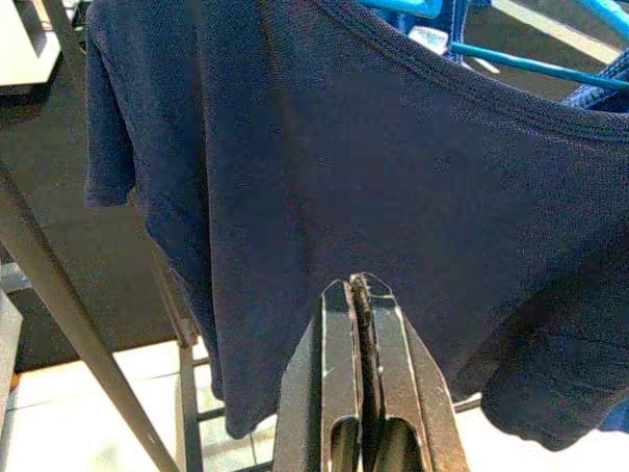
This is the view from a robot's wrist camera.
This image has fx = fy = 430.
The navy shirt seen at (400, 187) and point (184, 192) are 6.5 inches apart.
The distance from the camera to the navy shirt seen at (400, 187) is 9.9 inches.
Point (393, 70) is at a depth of 8.1 inches.
